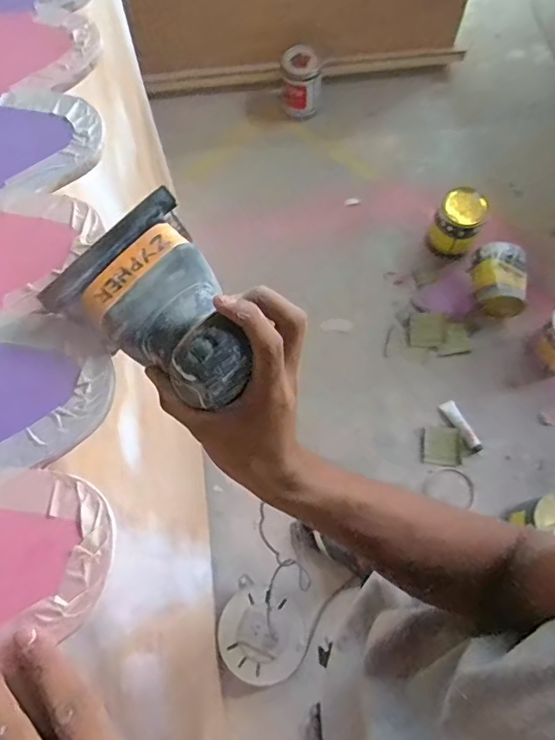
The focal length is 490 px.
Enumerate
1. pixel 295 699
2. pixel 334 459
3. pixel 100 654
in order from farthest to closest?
pixel 334 459
pixel 295 699
pixel 100 654

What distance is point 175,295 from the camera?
31.8 centimetres

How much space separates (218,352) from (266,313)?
2.09 inches

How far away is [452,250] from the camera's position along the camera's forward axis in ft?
5.50

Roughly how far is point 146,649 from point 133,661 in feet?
0.17

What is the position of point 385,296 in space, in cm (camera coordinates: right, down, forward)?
(40.2, -27.4, 181.6)

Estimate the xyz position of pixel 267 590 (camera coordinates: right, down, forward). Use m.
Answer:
(-0.028, 0.590, 1.341)

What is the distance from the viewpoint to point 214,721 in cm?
129.5

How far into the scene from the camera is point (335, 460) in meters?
1.57

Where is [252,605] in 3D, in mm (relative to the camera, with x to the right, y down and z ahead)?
(-67, 626, 1331)

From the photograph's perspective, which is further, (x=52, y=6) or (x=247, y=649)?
(x=247, y=649)

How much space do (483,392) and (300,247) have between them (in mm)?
867

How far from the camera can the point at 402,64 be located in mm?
2047

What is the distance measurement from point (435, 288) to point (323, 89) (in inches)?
42.41

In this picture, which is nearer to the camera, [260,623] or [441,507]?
[441,507]

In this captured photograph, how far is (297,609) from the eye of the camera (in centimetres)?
133.2

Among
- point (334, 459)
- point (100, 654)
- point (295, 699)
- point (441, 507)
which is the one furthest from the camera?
point (334, 459)

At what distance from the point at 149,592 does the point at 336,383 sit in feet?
3.19

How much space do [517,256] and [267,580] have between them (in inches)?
49.74

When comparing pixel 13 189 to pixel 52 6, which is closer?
pixel 13 189

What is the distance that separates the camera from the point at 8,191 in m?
0.38

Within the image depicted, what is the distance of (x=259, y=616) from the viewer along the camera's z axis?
52.21 inches

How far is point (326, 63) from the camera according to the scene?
2068 mm
